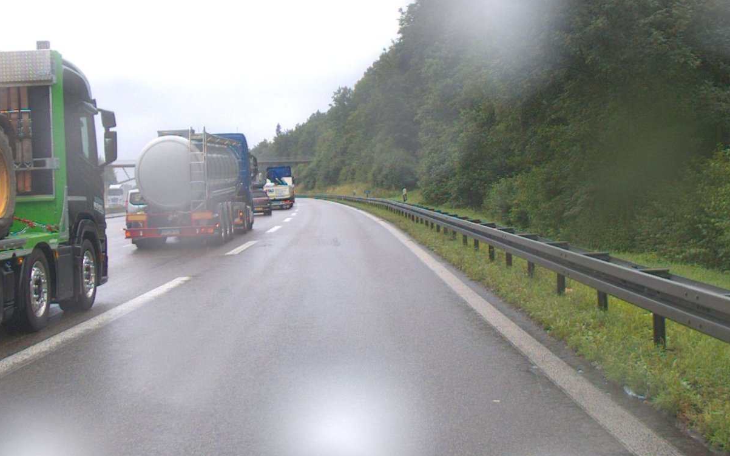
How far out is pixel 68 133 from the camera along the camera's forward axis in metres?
11.7

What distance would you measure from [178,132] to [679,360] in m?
21.0

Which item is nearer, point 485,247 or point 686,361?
point 686,361

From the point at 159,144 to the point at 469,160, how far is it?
3423 centimetres

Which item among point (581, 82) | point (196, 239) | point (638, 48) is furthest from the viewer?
point (196, 239)

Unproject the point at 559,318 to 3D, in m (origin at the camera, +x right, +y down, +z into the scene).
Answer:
(2.06, 0.91, 10.52)

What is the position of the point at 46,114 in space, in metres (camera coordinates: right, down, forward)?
(-3.79, -1.29, 11.49)

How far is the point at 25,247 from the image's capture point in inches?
400

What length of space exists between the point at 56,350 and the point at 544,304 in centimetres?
531

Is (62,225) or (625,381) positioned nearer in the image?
(625,381)

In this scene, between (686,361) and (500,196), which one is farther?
(500,196)

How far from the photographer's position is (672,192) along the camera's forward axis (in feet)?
76.2

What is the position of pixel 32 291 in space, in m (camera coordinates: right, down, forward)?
(-3.60, 0.66, 10.51)

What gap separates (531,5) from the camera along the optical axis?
90.7ft

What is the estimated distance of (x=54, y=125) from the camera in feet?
37.8

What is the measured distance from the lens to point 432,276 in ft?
55.2

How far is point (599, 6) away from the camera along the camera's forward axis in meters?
26.4

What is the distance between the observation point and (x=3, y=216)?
9.87 m

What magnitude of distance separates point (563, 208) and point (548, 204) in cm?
223

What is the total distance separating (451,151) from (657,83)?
35.2m

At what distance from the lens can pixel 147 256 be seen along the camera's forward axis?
2431cm

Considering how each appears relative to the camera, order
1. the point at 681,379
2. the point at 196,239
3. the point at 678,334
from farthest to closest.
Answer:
1. the point at 196,239
2. the point at 678,334
3. the point at 681,379

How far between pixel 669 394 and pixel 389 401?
1.92 metres
